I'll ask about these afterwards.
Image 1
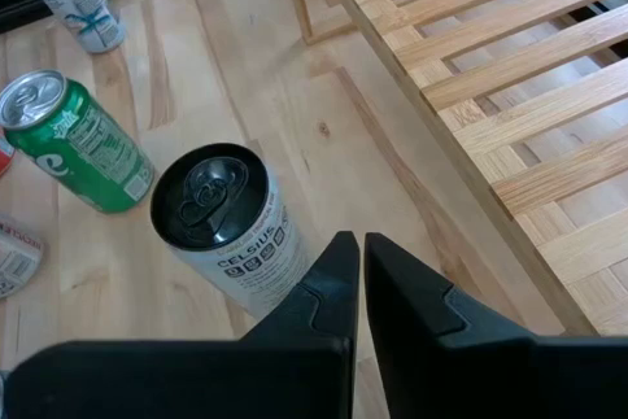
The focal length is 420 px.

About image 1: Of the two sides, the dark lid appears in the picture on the left.
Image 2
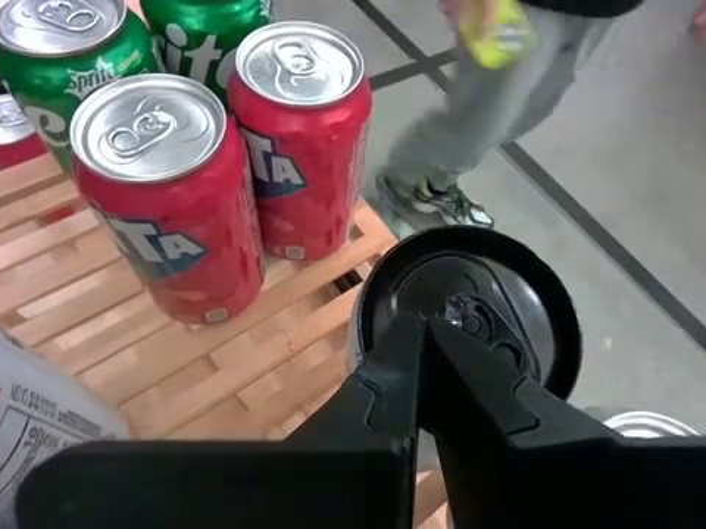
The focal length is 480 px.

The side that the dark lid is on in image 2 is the right.
